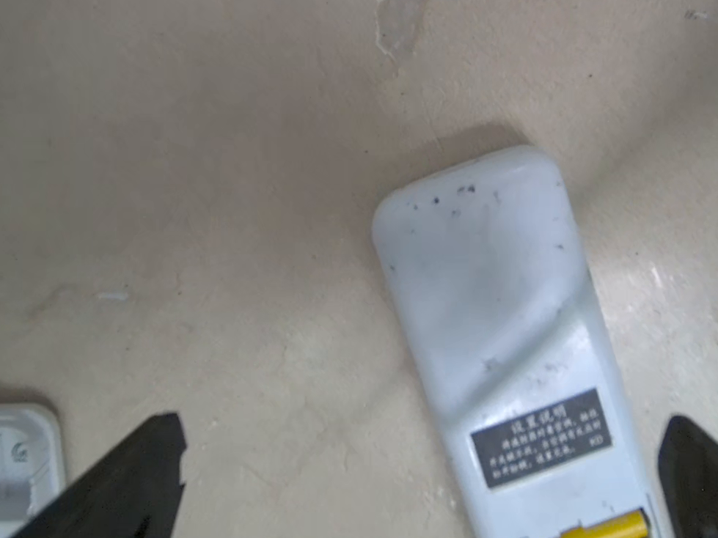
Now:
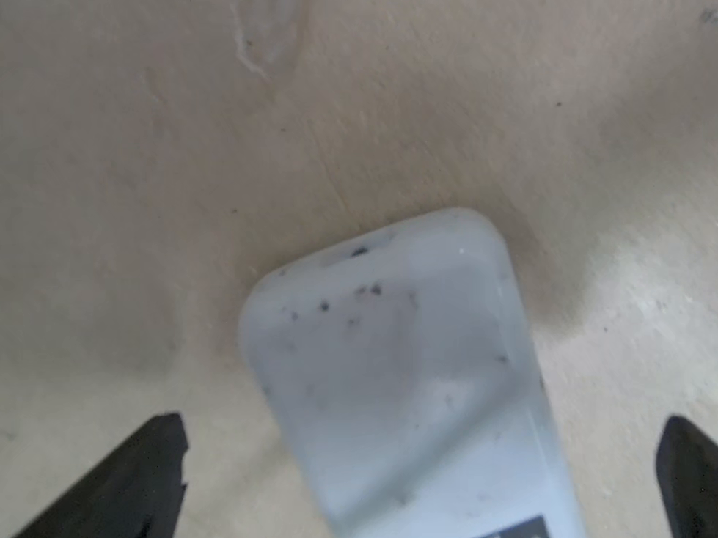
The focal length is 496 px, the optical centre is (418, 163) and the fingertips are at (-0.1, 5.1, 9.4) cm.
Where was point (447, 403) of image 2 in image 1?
[521, 282]
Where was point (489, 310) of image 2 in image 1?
[551, 207]
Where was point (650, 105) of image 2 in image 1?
[655, 77]
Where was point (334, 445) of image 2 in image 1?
[439, 315]
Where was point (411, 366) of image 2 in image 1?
[495, 249]
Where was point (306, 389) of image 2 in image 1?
[420, 267]
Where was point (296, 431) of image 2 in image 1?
[410, 303]
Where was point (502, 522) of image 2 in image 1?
[565, 392]
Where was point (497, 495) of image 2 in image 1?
[561, 367]
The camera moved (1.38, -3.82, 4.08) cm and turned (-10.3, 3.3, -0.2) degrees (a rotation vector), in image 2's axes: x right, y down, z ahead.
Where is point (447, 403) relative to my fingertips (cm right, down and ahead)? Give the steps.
Match in image 1: (521, 282)
Lens distortion: small
Corrected for the turn = (521, 282) rotated by (10.3, -3.3, 0.2) degrees = (489, 190)
Disparity in y = 190 - 403 = -213 px
Pixels from centre = 190 - 163 = 27 px
Depth = (focal length × move down - pixels from centre × move ahead) / disparity = (496 × (-3.82) - 27 × 4.08) / (-213) = (-1894.72 - 110.16) / (-213) = -2004.88 / (-213) = 9.4 cm
Right of the camera ≈ 0.5 cm
Down from the camera ≈ 4.3 cm
From the fingertips = (right, down, depth) - fingertips = (0.5, 4.3, 9.4) - (-0.1, 5.1, 9.4) = (0.6, -0.8, 0.0) cm
Between the fingers? yes
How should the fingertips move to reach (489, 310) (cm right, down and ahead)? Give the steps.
Match in image 1: (551, 207)
Lens distortion: small
Corrected for the turn = (551, 207) rotated by (10.3, -3.3, 0.2) degrees = (521, 118)
Disparity in y = 118 - 310 = -192 px
Pixels from centre = 118 - 163 = -45 px
Depth = (focal length × move down - pixels from centre × move ahead) / disparity = (496 × (-3.82) - (-45) × 4.08) / (-192) = (-1894.72 - (-183.6)) / (-192) = -1711.12 / (-192) = 8.9 cm
Right of the camera = (x - centre x) × depth / focal length = (489 - 418) × 8.9 / 496 = 1.3 cm
Down from the camera = (y - centre y) × depth / focal length = (310 - 163) × 8.9 / 496 = 2.6 cm
From the fingertips = (right, down, depth) - fingertips = (1.3, 2.6, 8.9) - (-0.1, 5.1, 9.4) = (1.4, -2.5, -0.5) cm
Between the fingers? no
